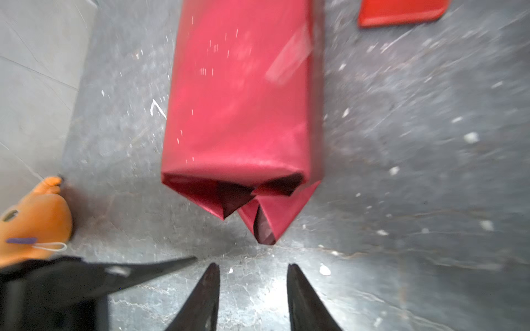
Compute the depth of the orange plush toy in camera coordinates. In cm, please.
32
Can you confirm the orange plush toy lies to the right of the end effector?
no
From the fingertips, how far forward (along the gripper axis) is the gift box at (x=241, y=154) (cm)?
5
